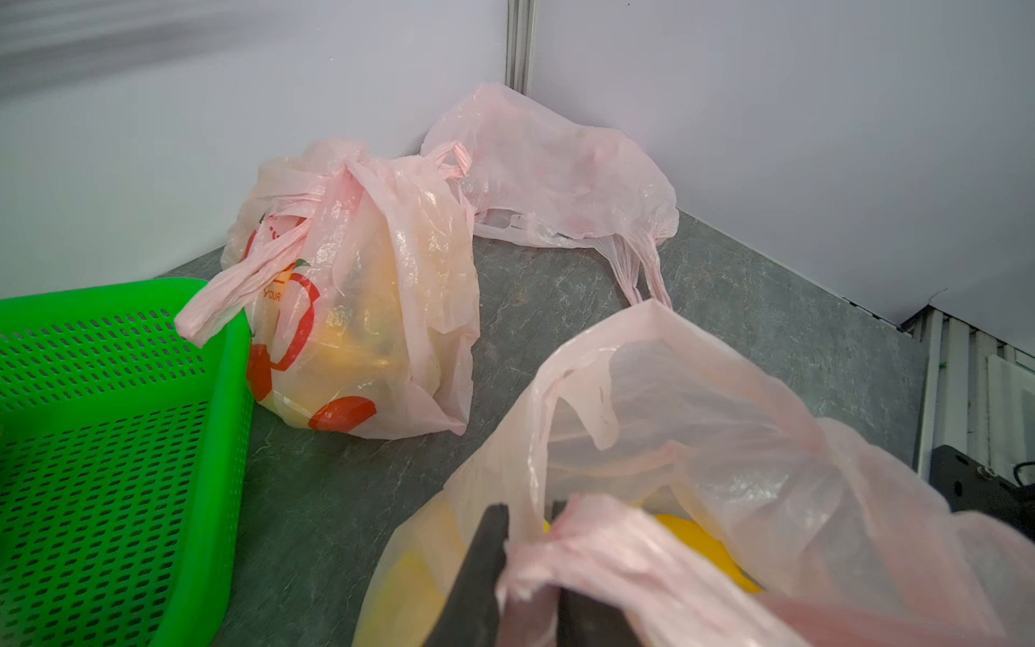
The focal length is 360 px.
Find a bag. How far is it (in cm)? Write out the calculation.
Position in the image: (350, 277)
Opposite edges: (322, 429), (336, 141)
Size in the image = √((336 − 322)² + (429 − 141)²) = 288 px
Physical size ≈ 21.6 cm
Distance = focal length × physical size ÷ size in the image = 360 × 21.6 ÷ 288 = 27.0 cm
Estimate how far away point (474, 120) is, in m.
0.567
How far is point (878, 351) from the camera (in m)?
0.436
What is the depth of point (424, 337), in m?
0.276
